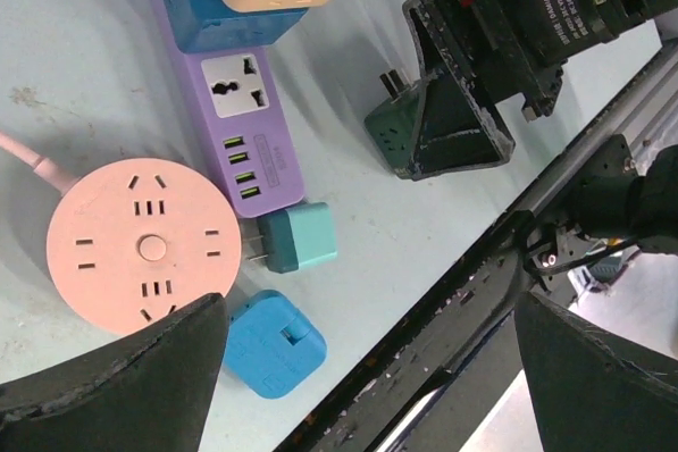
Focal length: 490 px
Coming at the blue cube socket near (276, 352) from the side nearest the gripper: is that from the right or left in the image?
Right.
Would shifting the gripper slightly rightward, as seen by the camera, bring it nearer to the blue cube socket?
No.
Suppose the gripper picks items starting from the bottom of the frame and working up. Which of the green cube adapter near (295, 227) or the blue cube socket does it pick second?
The green cube adapter.
